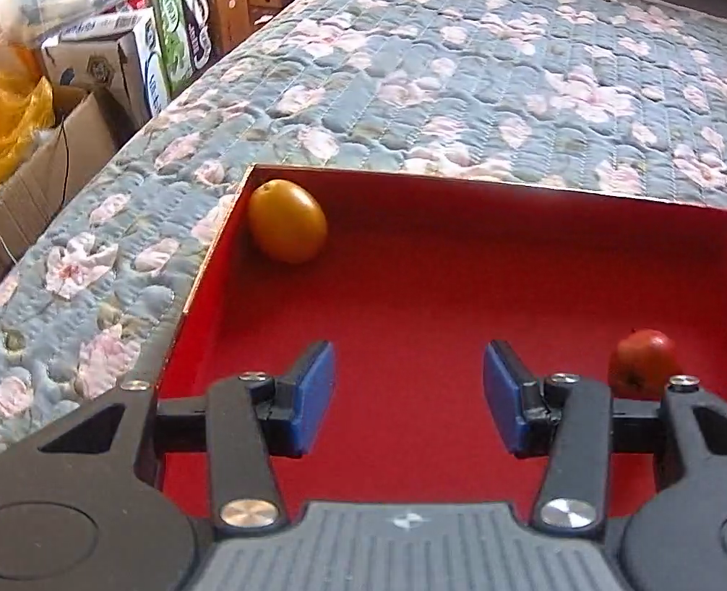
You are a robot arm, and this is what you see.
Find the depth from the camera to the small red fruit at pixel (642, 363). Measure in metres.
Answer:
0.175 meters.
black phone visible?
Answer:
No.
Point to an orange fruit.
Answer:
(288, 231)
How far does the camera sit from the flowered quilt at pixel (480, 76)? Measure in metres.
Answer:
0.344 meters.
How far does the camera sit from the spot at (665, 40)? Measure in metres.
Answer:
0.397 meters.
